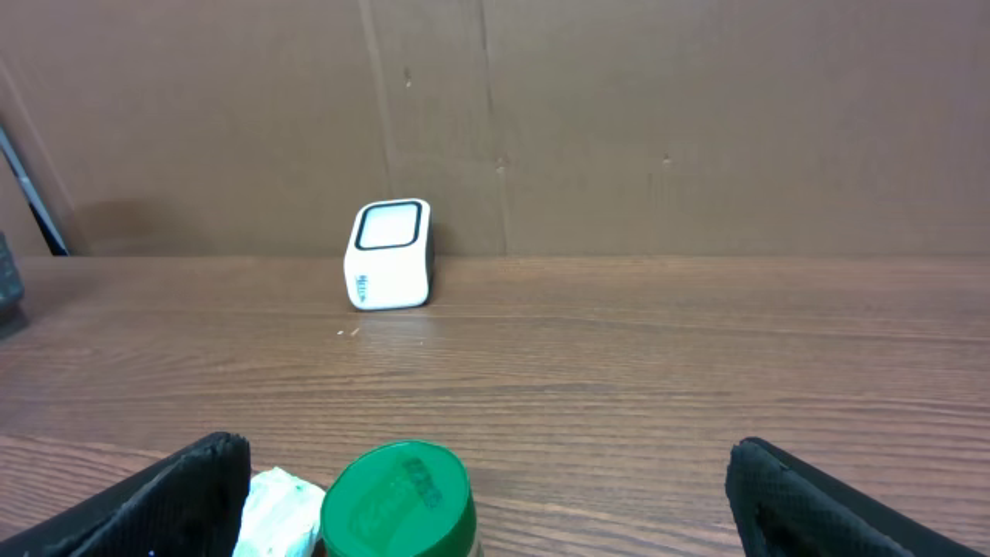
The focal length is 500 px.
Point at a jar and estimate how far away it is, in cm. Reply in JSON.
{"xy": [396, 512], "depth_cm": 21.1}
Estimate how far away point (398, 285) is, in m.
0.54
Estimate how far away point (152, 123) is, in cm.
72.8
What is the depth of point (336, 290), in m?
0.62
